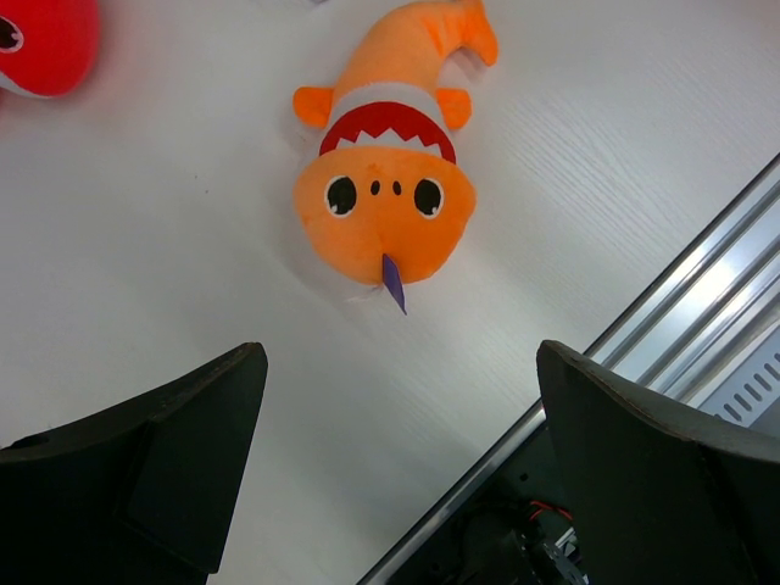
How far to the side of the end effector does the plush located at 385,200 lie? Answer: 0.008m to the left
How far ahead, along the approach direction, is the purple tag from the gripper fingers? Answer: About 0.110m
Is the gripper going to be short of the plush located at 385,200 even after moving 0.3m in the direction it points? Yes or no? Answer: No
